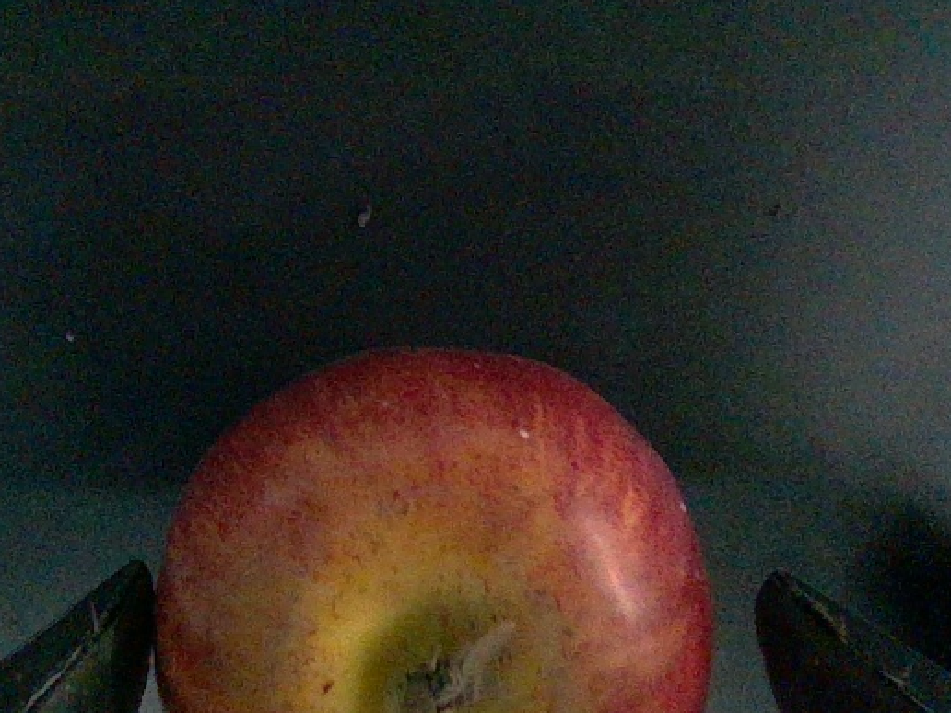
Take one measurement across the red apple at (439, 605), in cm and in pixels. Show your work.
Real span ≈ 6.2 cm
Edge pixels: (157, 605), (710, 605)
Apparent span = 710 − 157 = 553 px
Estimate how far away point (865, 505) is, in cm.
13.5
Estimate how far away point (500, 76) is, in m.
0.13
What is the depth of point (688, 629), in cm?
7.8
